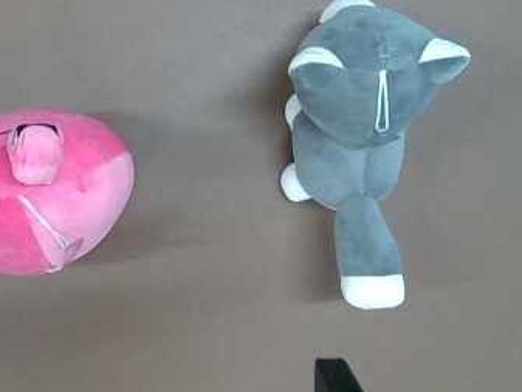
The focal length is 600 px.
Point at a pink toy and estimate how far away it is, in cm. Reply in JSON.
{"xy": [25, 188], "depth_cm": 46.1}
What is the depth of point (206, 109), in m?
0.610
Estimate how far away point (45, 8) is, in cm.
60.5
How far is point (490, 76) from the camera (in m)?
0.604
